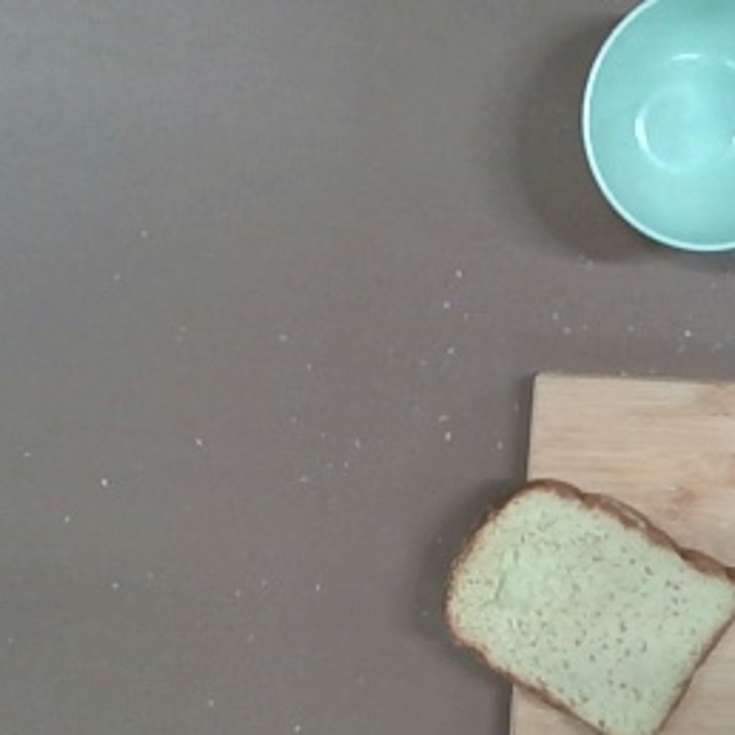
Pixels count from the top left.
How wide is the narrower bread slice, so I know how far to open the claw? (Unit: inches) ~5.4 inches
